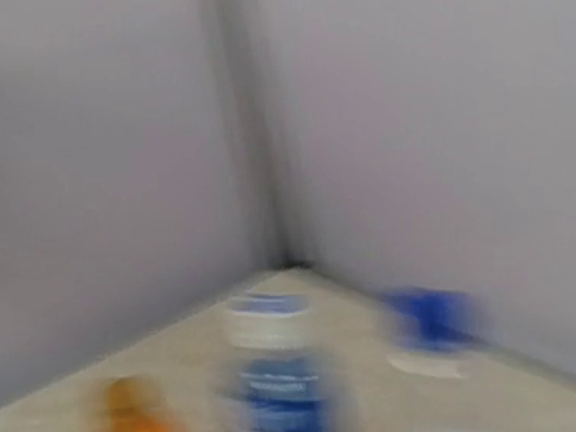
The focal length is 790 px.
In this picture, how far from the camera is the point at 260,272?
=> 99 cm
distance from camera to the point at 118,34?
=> 81 cm
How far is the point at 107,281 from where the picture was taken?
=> 86 cm
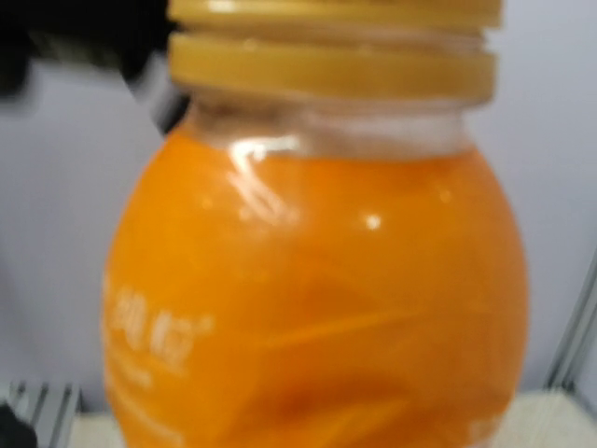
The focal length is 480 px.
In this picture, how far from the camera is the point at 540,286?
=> 64 cm
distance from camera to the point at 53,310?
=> 51 cm
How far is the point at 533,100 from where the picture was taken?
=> 53 cm
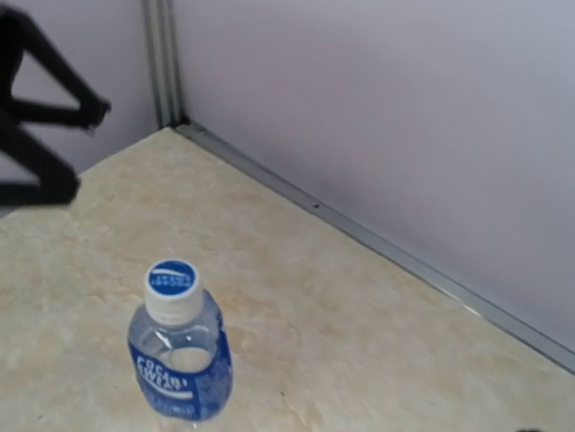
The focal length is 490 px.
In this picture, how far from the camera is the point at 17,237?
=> 55 cm
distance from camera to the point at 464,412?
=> 42 cm
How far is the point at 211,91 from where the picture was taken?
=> 69 cm
